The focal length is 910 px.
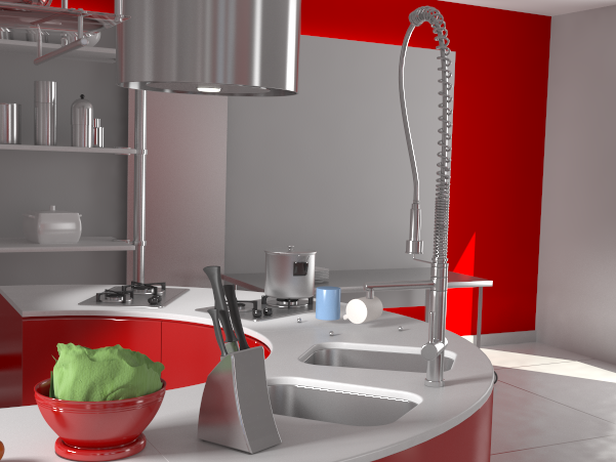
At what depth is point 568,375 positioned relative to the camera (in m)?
6.09

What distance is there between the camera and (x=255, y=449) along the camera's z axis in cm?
167

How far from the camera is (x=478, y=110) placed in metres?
6.83

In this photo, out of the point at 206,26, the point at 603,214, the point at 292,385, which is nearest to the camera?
the point at 292,385

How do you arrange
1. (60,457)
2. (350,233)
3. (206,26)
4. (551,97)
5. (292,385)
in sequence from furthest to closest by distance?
(551,97) > (350,233) > (206,26) > (292,385) > (60,457)

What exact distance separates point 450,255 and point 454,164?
2.27ft

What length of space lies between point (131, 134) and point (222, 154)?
563mm

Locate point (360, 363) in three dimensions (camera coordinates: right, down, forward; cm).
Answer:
(15, 39, 267)

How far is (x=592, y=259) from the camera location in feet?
21.8

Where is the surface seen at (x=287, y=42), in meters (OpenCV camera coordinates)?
(-0.07, -0.65, 3.15)

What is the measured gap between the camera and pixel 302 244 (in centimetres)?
597

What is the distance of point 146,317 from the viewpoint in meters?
3.13

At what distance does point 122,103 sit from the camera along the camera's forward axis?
540 cm

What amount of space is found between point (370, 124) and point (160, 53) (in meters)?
3.23

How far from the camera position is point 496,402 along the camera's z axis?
5.37 metres

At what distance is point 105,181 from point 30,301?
2.19 meters

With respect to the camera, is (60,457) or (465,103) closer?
(60,457)

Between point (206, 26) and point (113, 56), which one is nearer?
point (206, 26)

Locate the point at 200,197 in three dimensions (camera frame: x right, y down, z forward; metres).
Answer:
(-0.65, -0.20, 5.58)

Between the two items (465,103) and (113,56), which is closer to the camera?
(113,56)

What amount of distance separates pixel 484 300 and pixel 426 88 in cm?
179

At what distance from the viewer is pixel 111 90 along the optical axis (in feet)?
17.6

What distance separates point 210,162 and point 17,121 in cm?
122
